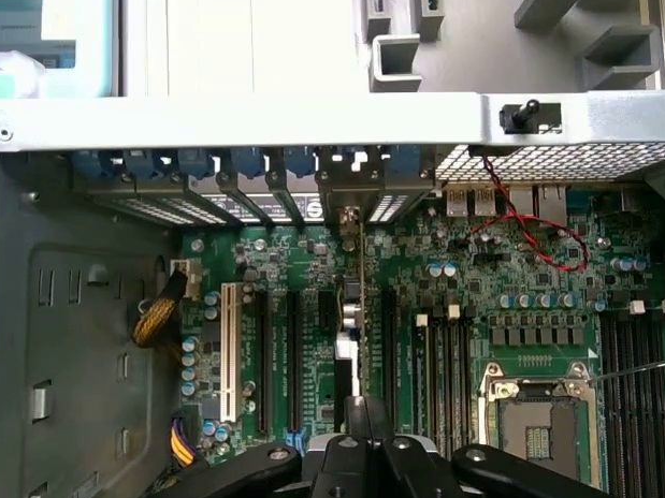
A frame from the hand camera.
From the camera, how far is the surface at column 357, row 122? Around 13.2 cm
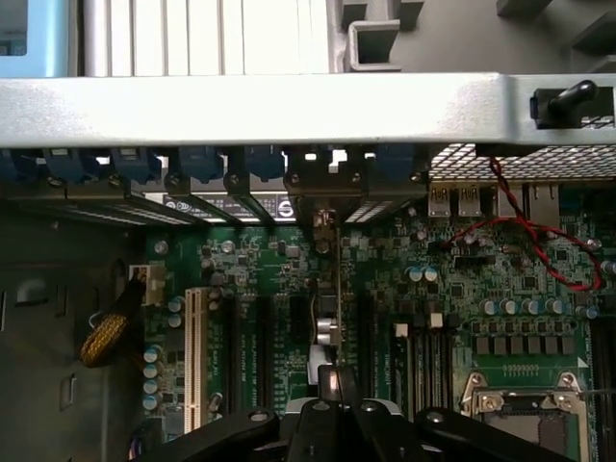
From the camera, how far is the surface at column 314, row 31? Around 26.5 cm
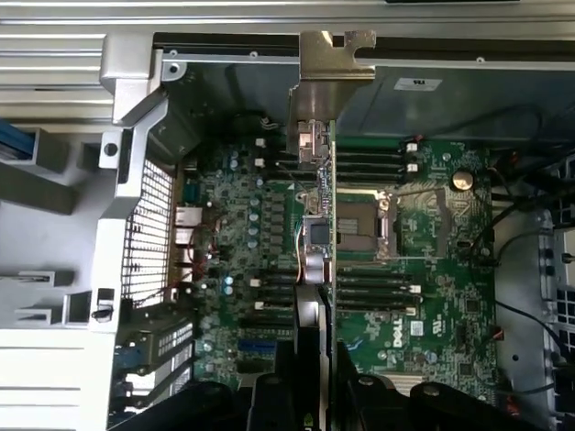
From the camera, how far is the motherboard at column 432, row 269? Around 34.7 cm
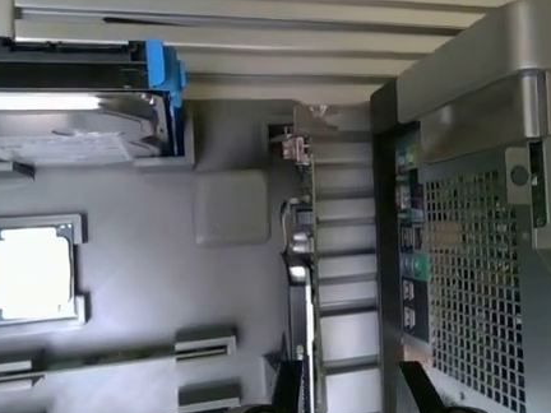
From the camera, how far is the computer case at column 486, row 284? Around 24.0 cm
